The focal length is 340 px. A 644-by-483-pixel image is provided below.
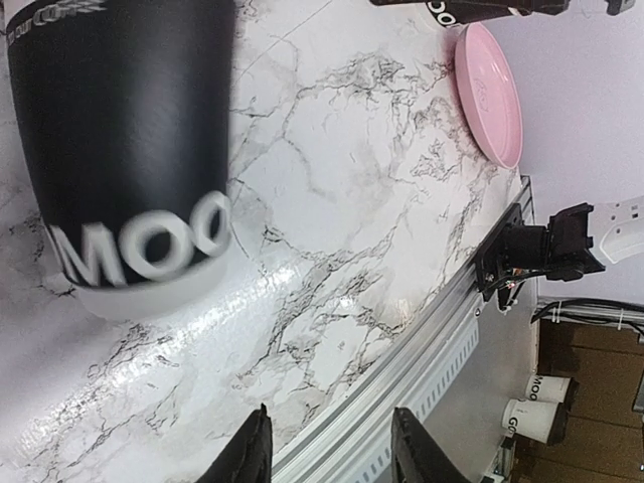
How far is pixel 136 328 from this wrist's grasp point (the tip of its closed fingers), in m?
0.103

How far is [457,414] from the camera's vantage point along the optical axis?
383 mm

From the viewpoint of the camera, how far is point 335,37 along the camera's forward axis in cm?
21.6

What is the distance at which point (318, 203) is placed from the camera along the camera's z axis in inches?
8.33

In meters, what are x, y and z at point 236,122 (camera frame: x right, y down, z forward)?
(-0.049, -0.068, 0.171)

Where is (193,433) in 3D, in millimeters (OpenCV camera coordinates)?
(-73, 100, 156)

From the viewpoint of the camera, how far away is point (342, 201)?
0.738 ft

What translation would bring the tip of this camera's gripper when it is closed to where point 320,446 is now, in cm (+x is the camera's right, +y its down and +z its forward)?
(-0.7, 9.2, 12.8)

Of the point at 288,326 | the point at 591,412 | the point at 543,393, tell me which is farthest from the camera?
the point at 591,412

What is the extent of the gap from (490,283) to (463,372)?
11.7cm

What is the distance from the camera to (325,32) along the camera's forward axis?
0.686 ft

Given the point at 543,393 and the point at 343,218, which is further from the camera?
the point at 543,393

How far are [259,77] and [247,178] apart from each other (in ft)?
0.200

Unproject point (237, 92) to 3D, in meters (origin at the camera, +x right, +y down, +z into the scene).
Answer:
(-0.050, -0.086, 0.169)

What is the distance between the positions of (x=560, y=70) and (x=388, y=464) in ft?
2.086

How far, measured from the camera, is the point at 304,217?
0.204 m

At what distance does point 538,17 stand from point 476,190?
375 mm

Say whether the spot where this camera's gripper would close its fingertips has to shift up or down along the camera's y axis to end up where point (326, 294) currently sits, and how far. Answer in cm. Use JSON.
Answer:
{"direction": "up", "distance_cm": 2.3}

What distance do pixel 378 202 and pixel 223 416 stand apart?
0.180 meters

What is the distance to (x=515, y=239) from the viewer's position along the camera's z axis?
40.9 cm

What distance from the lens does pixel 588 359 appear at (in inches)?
79.06

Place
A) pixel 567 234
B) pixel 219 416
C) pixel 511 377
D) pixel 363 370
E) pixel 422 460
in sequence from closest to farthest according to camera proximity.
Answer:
pixel 422 460, pixel 219 416, pixel 363 370, pixel 567 234, pixel 511 377

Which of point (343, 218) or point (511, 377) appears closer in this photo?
point (343, 218)

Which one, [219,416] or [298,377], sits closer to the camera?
[219,416]

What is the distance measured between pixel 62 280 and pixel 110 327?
0.031 m

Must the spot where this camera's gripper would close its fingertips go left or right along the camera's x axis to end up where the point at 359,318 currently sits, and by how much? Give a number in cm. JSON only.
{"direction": "right", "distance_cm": 2.2}

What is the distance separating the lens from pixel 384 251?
0.257 meters
